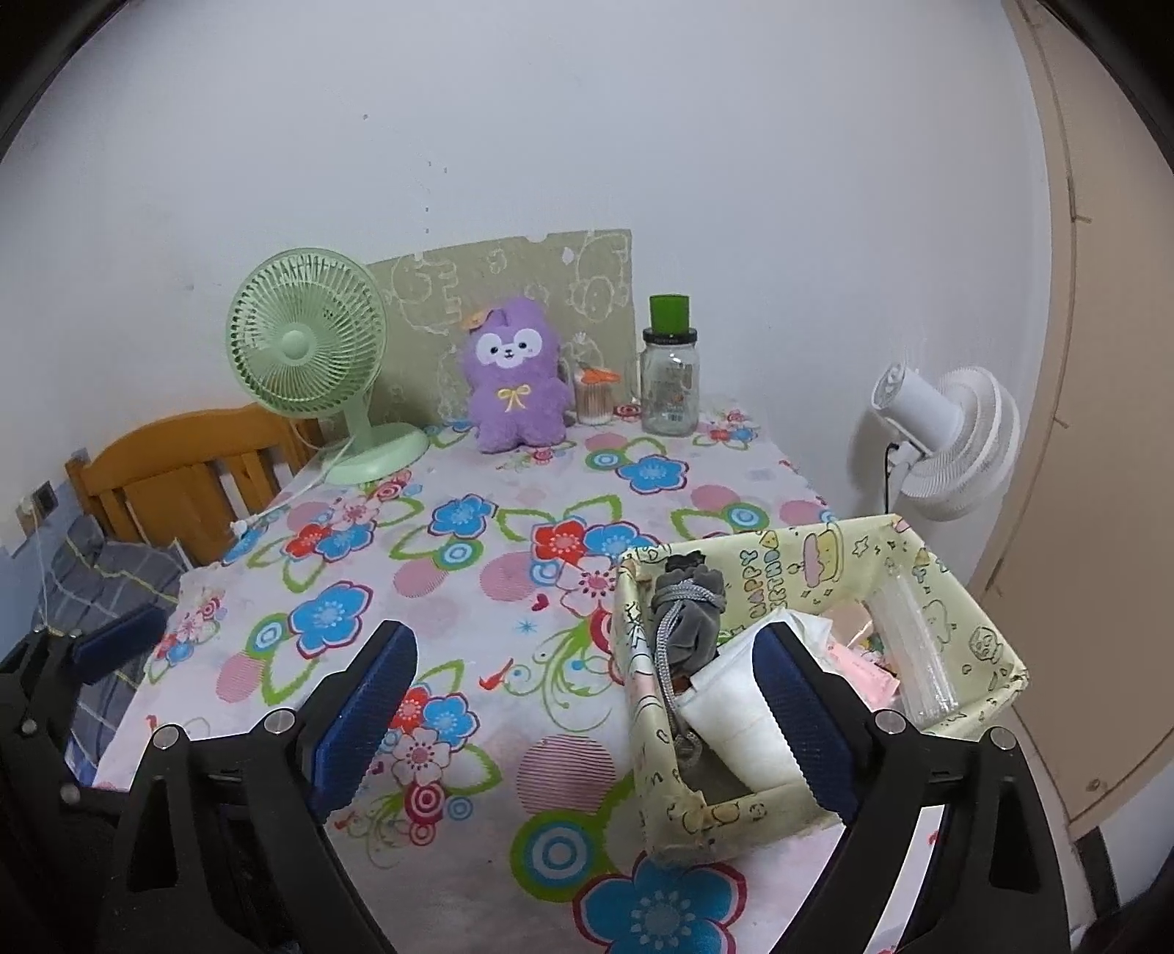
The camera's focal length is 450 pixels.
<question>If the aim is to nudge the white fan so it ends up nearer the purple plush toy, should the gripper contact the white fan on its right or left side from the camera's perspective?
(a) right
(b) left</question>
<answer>a</answer>
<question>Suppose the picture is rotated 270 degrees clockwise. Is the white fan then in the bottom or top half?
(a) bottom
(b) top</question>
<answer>b</answer>
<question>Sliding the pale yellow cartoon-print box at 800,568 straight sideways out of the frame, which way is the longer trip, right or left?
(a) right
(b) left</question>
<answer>b</answer>
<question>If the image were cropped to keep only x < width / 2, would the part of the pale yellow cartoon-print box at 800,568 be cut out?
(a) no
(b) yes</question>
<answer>b</answer>
